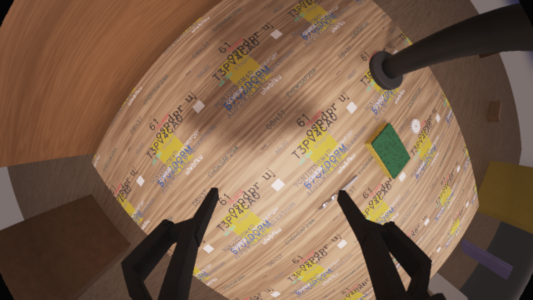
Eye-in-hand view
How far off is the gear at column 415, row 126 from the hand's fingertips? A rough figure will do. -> 16 inches
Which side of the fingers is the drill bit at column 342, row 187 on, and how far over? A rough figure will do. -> 5 inches right
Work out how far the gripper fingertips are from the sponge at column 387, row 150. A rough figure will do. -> 11 inches
